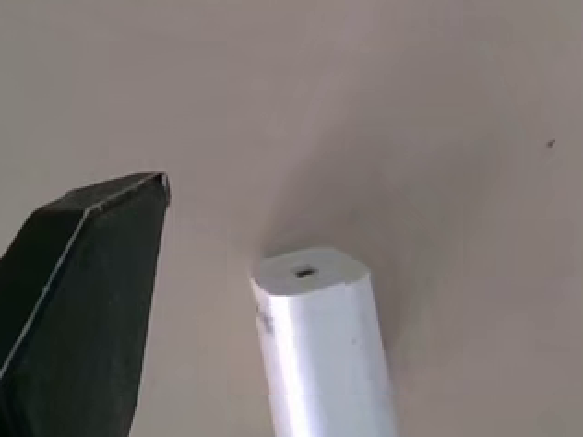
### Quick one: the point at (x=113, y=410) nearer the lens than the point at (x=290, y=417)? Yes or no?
yes

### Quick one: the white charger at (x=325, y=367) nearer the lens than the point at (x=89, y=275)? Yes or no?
no

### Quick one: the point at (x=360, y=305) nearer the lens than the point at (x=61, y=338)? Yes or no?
no

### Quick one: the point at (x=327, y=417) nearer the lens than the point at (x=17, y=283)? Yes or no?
no

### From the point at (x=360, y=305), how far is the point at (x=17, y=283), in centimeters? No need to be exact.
11

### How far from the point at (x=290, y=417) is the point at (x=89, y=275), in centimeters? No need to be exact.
11

